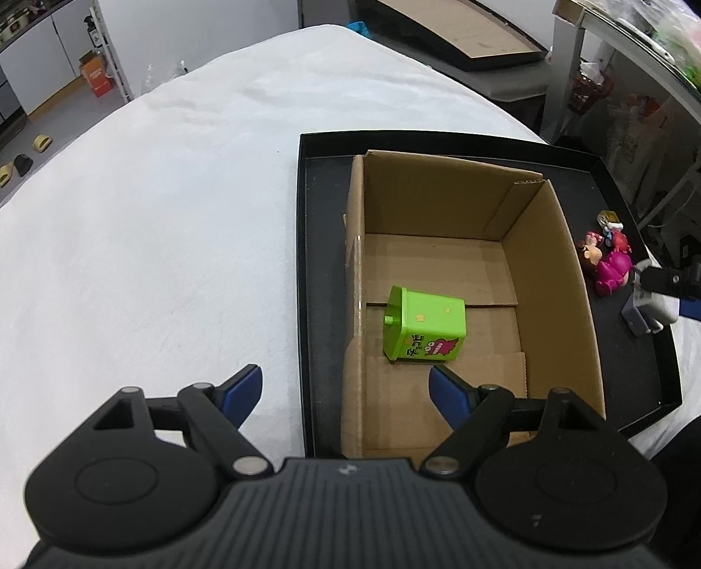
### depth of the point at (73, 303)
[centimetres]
Relative to the camera, the point at (73, 303) sits at a depth of 25.8 centimeters.

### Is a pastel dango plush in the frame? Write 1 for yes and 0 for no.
0

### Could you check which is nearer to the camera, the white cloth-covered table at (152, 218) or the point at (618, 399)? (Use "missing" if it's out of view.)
Measured from the camera, the closer of the white cloth-covered table at (152, 218) and the point at (618, 399) is the point at (618, 399).

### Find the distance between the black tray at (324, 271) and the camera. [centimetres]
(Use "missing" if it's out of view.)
Looking through the camera, the black tray at (324, 271) is about 27.6 centimeters away.

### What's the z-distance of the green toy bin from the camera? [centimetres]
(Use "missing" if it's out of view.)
The camera is separated from the green toy bin by 20.3 centimeters.

